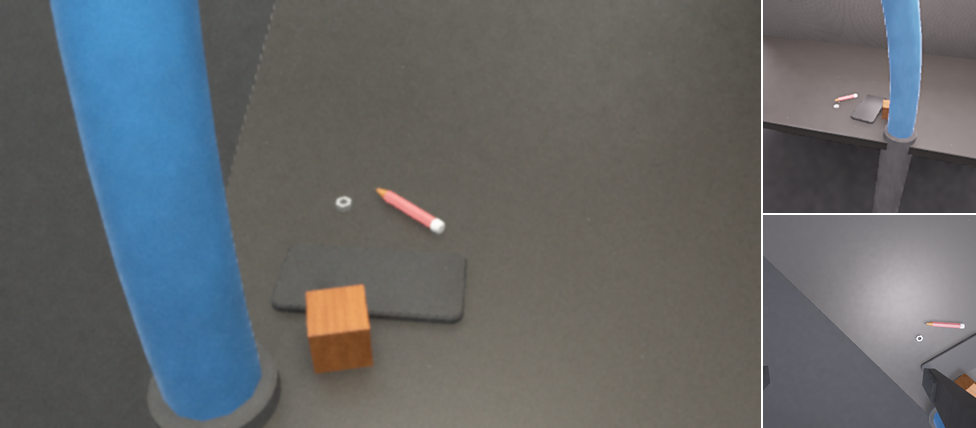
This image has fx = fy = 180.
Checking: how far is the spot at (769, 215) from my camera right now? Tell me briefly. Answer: 35 cm from the camera.
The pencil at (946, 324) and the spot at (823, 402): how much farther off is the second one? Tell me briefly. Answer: About 110 cm.
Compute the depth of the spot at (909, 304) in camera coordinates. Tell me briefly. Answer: It's 39 cm away.
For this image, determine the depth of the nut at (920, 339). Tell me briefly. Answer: It's about 41 cm away.
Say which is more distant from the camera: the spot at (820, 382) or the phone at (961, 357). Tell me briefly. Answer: The spot at (820, 382) is further.
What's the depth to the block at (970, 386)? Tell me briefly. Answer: It's about 40 cm away.
